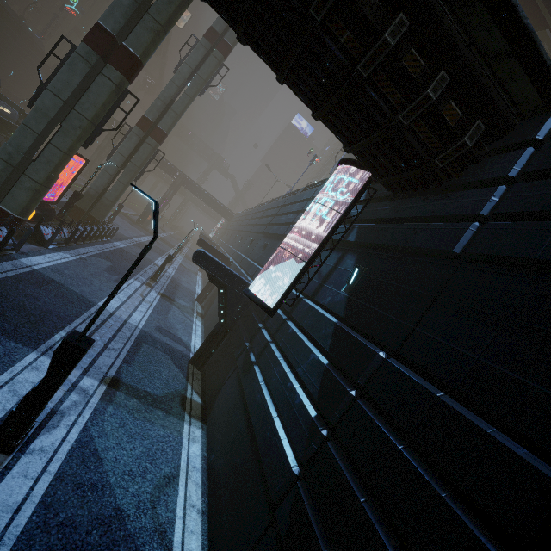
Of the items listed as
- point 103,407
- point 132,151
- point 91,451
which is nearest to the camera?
point 91,451

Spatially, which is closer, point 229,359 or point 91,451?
point 91,451

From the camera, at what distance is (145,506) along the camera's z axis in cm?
617

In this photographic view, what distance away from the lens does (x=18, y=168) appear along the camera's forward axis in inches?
482

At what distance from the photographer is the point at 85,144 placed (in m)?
12.8

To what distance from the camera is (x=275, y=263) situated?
50.3 feet

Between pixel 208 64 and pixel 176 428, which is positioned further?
pixel 208 64

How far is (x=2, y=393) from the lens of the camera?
629 centimetres

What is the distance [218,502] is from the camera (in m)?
6.92

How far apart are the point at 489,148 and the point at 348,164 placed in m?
4.90

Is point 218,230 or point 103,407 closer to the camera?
point 103,407

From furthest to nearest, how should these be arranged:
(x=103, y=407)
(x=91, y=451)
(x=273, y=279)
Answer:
(x=273, y=279) > (x=103, y=407) > (x=91, y=451)

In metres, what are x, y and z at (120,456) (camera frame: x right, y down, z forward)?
(-3.84, 4.50, 6.84)

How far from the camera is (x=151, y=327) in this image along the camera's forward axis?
1430cm

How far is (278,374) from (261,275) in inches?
317

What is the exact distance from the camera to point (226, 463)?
7.61 meters

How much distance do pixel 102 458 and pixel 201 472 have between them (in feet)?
9.43

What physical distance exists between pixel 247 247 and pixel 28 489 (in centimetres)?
2117

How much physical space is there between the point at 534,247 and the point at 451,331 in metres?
1.75

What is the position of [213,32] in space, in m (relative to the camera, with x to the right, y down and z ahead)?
(-4.98, -19.67, 22.28)

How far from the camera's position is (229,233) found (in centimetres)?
4675

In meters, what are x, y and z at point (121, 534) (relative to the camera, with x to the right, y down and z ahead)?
(-3.02, 5.08, 5.41)

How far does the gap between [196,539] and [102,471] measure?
2650 millimetres
